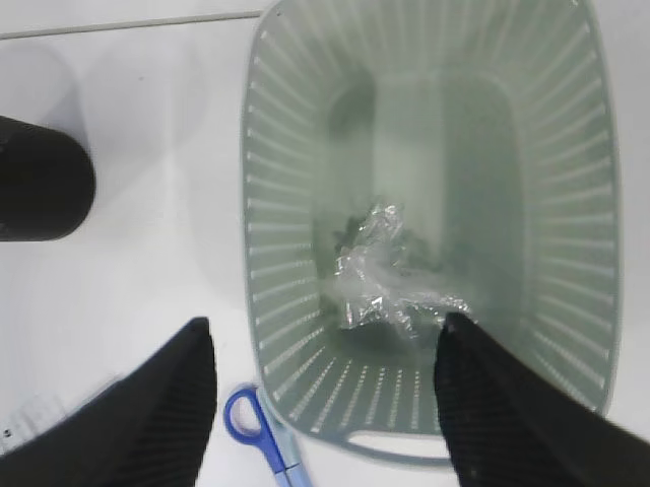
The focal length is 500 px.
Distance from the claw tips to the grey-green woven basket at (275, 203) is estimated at 15cm.
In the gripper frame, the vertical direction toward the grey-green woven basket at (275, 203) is down.
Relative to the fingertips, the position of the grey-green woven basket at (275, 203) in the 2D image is higher.
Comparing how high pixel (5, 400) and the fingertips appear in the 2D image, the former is lower.
